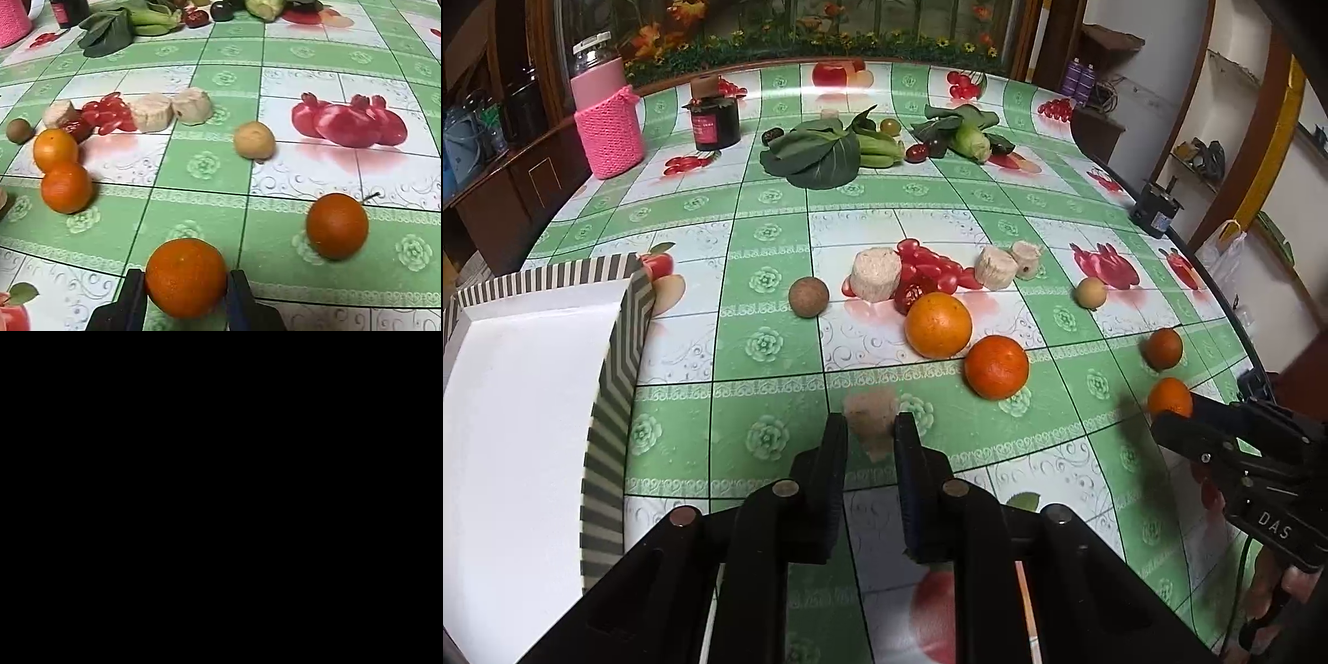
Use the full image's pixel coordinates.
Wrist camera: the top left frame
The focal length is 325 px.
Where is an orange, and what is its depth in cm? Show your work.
Position in the image: (187, 279)
Edges: (145, 280), (227, 275)
Span in pixels = √((227 - 145)² + (280 - 275)²) = 82 px
Real span ≈ 3.0 cm
Depth = focal length × real span / span in pixels = 325 × 3.0 / 82 = 11.9 cm
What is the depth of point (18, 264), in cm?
18.0
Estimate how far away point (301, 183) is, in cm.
18.1
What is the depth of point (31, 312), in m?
0.157
